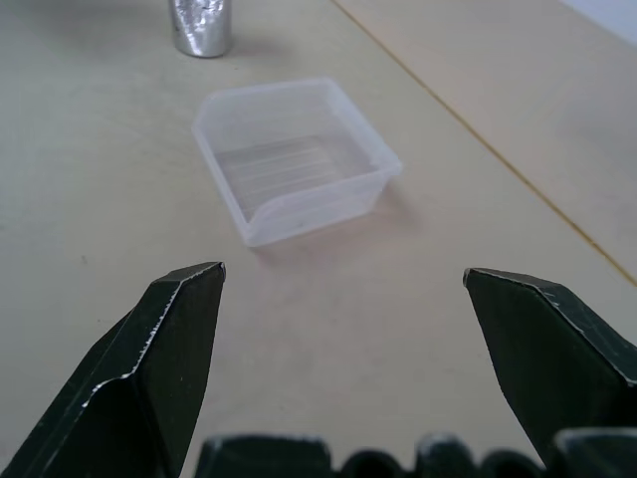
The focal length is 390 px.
Operator: Tell me the distance from the viewpoint to the spot at pixel <297, 70>. Use cm.
Robot: 35.9
Operator: Which is nearer to us in this shot, the spot at pixel <414, 229> or the spot at pixel <605, 33>?
Robot: spot at pixel <414, 229>
Operator: Compared with the spot at pixel <85, 254>, is the spot at pixel <246, 75> farther from the camera?
Robot: Yes.
Operator: Range to the spot at pixel <200, 292>, in cm?
Robot: 8.4
Operator: Let me know whether the spot at pixel <213, 300> is farther from the camera than 4.6 centimetres.
Robot: Yes.
Operator: Measure how far the spot at pixel <414, 229> and the spot at pixel <200, 292> are from each other. Use cm.
Robot: 20.7
